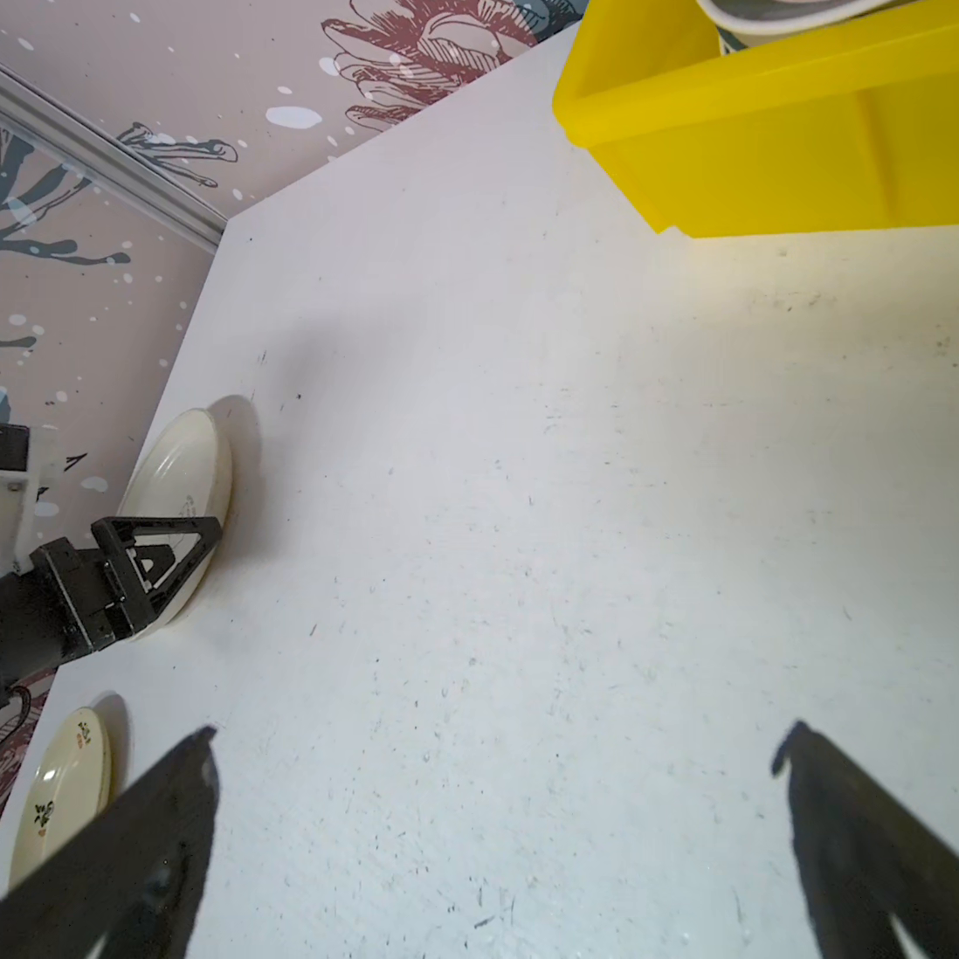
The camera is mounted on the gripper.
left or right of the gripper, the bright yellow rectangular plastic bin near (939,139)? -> Right for the bright yellow rectangular plastic bin near (939,139).
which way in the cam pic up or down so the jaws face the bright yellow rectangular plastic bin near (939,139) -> Direction: up.
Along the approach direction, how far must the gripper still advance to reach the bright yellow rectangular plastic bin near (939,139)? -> Approx. 13.5 cm.
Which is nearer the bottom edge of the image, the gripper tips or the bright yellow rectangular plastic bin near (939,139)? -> The gripper tips are closer to the bottom edge than the bright yellow rectangular plastic bin near (939,139).
